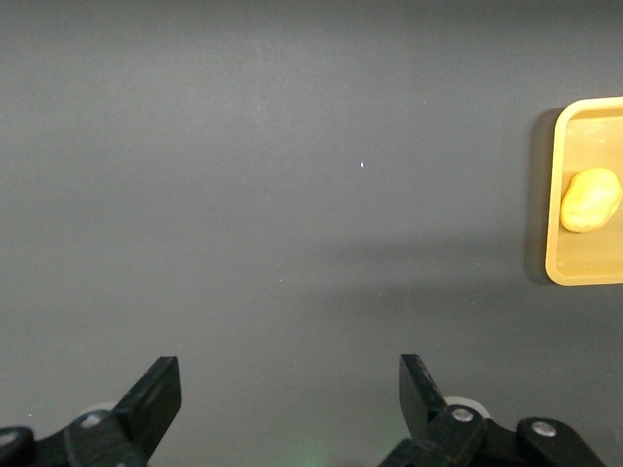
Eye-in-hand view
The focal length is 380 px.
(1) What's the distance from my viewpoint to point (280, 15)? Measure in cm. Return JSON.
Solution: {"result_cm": 51.7}
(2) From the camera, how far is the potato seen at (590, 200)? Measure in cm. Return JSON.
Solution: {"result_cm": 51.0}
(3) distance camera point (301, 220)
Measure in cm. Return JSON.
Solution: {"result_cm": 58.1}
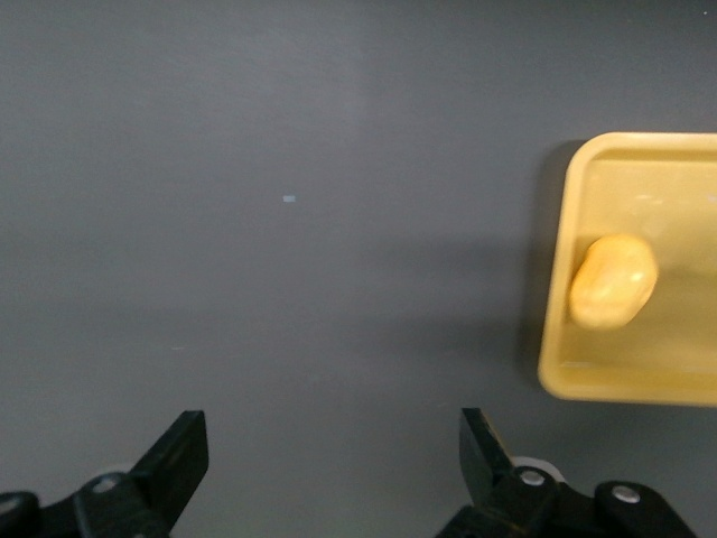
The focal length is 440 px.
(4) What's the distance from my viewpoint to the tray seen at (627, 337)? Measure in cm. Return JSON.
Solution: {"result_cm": 45.2}
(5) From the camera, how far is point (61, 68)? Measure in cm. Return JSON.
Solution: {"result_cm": 42.0}
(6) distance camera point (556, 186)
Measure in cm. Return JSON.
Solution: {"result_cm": 41.8}
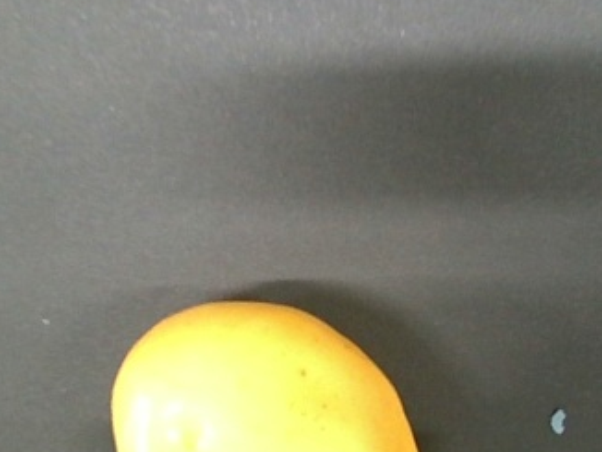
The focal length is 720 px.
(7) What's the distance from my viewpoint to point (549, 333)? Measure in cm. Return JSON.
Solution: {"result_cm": 16.2}
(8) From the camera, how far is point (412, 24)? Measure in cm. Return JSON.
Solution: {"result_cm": 14.8}
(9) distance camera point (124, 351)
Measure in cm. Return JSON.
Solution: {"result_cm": 17.8}
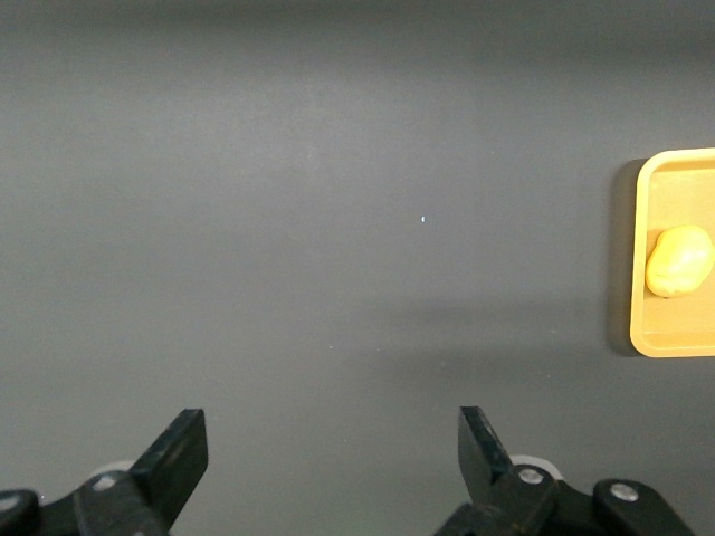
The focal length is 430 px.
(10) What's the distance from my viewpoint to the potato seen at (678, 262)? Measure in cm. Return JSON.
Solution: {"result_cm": 52.2}
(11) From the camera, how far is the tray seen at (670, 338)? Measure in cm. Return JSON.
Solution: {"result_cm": 57.4}
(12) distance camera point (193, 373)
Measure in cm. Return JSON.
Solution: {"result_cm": 63.7}
